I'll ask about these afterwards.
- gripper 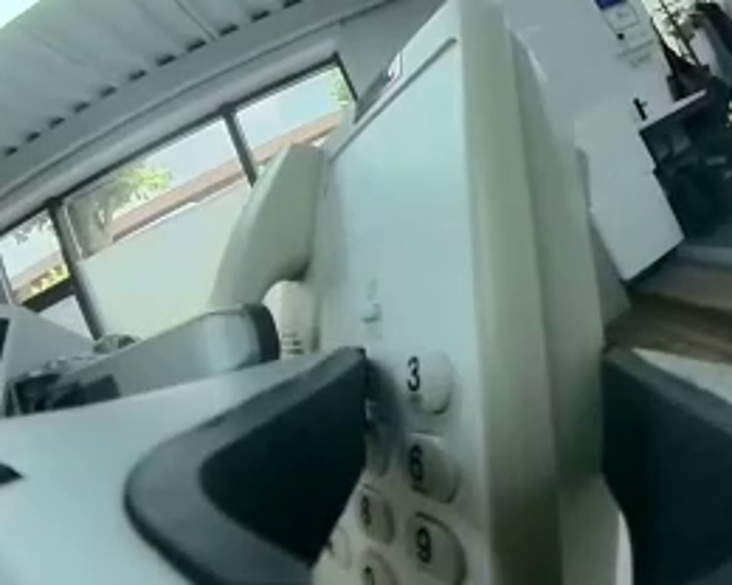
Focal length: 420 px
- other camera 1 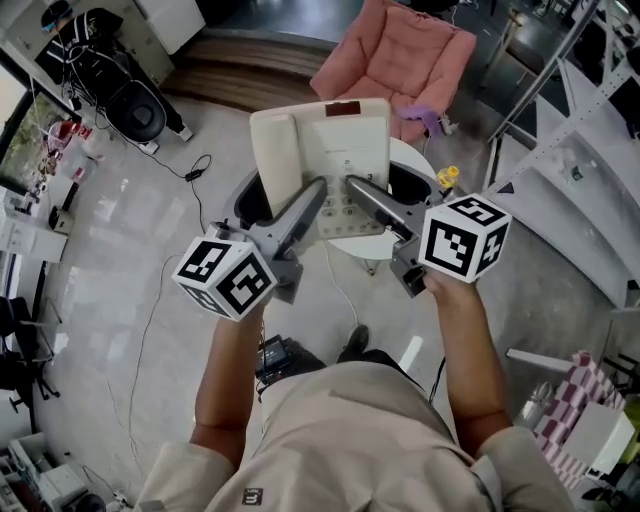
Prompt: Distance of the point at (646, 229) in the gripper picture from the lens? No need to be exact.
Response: around 2.2 m

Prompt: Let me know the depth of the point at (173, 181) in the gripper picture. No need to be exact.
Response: around 3.2 m

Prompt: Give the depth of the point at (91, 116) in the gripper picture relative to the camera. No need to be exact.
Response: around 2.8 m

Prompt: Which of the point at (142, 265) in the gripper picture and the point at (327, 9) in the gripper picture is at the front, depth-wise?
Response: the point at (327, 9) in the gripper picture

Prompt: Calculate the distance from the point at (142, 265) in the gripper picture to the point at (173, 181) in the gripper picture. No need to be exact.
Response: around 0.7 m

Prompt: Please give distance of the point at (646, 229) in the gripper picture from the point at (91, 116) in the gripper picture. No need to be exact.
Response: around 3.9 m

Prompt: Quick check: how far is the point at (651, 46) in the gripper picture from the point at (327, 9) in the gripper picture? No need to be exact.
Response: around 2.6 m

